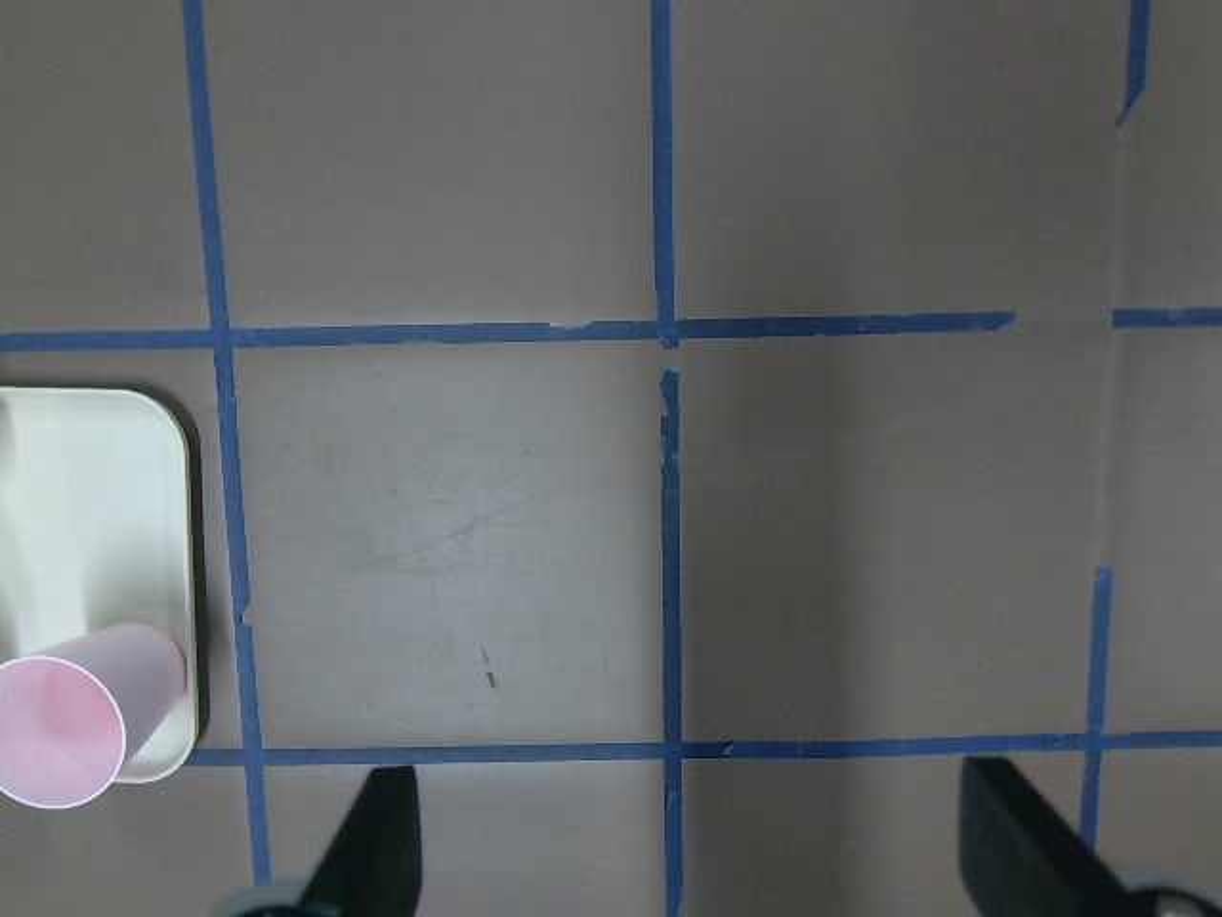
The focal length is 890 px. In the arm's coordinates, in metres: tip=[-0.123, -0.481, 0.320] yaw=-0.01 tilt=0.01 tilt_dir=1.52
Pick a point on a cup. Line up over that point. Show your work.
Cup: pixel (83, 702)
Going straight down, the gripper lands at: (643, 506)
Offset right in the image ≈ -0.306 m
Offset up in the image ≈ -0.097 m
Image right, in the arm's axes = (cos(yaw), sin(yaw)) = (cos(-0.01), sin(-0.01)) = (1.000, -0.010)
Image up, in the arm's axes = (-sin(yaw), cos(yaw)) = (0.010, 1.000)
Move = offset right · image right + offset up · image up = -0.306 · (1.000, -0.010) + (-0.097) · (0.010, 1.000) = (-0.307, -0.094) m
Goal = tip + move = (-0.123, -0.481) + (-0.307, -0.094) = (-0.430, -0.575) m
Length of the move = √((-0.307)² + (-0.094)²) = 0.321 m
Already lined up (within 0.02 m)? 0.321 ≥ 0.02, so no
